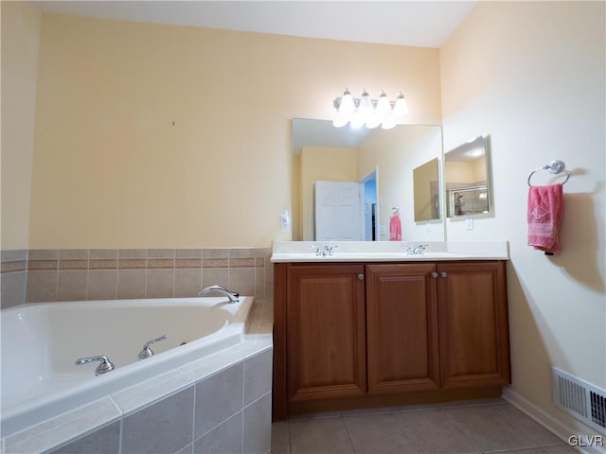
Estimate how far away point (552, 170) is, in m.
1.17
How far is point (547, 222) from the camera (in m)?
1.17
